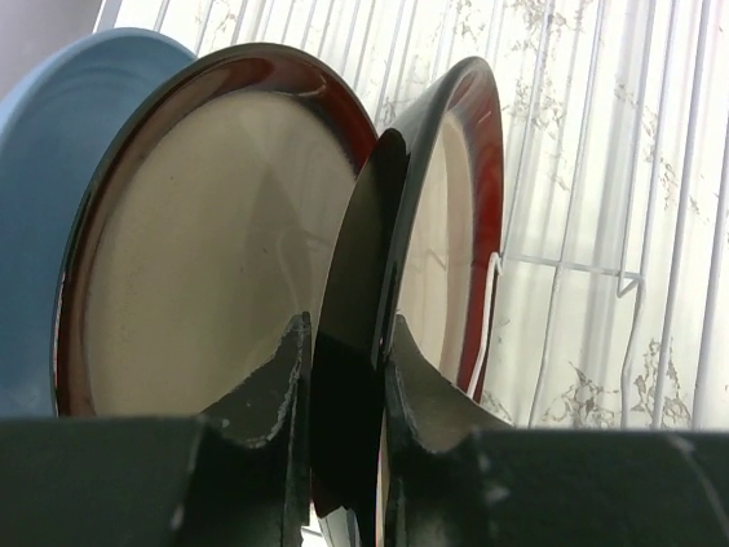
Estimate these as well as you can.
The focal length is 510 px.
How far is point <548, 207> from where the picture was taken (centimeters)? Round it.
31 centimeters
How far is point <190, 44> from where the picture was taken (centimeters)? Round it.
37 centimeters
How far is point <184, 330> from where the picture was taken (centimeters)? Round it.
20 centimeters
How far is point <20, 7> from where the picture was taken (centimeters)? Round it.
37 centimeters
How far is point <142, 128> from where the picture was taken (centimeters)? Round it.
15 centimeters
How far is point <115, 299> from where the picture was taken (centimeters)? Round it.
17 centimeters
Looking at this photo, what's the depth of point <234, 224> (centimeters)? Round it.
22 centimeters
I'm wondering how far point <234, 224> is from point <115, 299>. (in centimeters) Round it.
6 centimeters
